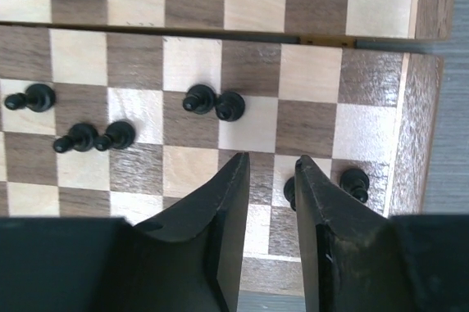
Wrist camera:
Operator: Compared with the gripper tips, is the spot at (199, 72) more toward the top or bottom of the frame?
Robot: top
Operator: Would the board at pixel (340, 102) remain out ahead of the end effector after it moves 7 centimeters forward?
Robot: no
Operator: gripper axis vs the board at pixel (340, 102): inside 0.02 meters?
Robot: no
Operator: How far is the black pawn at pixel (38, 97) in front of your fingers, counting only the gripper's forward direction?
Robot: about 1.8 inches
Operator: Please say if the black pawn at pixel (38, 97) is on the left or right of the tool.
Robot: left
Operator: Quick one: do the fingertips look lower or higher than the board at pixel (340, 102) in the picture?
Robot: lower
